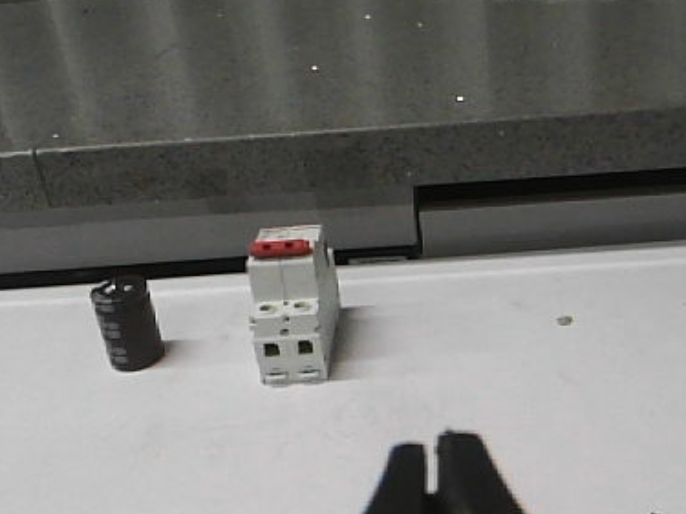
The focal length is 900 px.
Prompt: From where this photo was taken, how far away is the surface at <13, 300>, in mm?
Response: 619 mm.

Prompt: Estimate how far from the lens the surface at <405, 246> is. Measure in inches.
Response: 23.7 in.

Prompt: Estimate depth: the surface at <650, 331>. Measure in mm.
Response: 480 mm.

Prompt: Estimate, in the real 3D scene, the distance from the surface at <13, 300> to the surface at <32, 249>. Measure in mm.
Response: 36 mm.

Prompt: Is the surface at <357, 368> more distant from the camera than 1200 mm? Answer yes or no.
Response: No.

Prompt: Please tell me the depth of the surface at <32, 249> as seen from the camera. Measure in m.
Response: 0.629 m.

